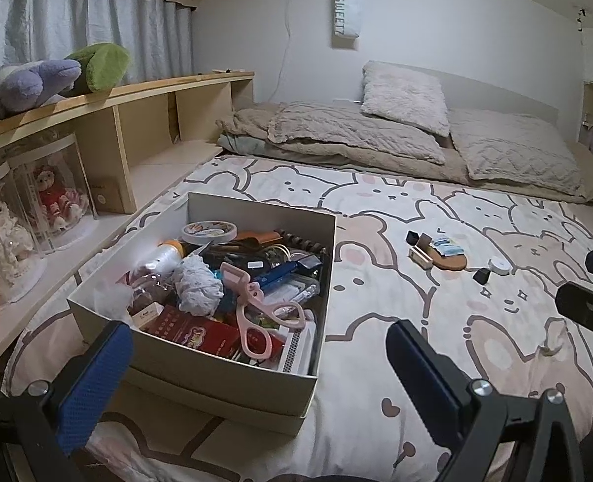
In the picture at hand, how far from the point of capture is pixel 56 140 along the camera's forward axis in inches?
15.98

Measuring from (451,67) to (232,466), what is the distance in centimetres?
163.1

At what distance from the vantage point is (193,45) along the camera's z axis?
126.4cm

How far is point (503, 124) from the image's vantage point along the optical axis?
1052 mm

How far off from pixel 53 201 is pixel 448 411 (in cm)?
68.6

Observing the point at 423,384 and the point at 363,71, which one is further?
the point at 363,71

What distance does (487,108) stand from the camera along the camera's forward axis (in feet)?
3.981

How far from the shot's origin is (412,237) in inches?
25.43

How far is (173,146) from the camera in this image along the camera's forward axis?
112.5 centimetres

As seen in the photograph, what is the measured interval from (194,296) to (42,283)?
13.89 inches

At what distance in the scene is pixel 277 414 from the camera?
0.256 m

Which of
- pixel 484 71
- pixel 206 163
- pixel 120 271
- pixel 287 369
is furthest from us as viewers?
pixel 484 71

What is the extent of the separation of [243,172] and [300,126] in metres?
0.290

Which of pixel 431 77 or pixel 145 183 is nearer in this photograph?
pixel 145 183

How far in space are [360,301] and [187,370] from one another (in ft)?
1.015

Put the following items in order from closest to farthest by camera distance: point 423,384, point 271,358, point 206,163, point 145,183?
point 423,384
point 271,358
point 145,183
point 206,163

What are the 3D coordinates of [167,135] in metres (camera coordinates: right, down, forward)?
(-0.522, -0.439, 1.116)

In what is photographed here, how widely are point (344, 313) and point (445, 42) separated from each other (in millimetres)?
1399

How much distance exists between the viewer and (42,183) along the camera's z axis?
0.454m

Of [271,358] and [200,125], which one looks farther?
[200,125]

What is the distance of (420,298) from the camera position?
0.490 m

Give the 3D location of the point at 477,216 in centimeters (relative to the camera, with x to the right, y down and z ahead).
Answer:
(53.9, -6.9, 77.8)

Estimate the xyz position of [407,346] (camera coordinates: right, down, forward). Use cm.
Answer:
(4.0, 3.6, 9.7)
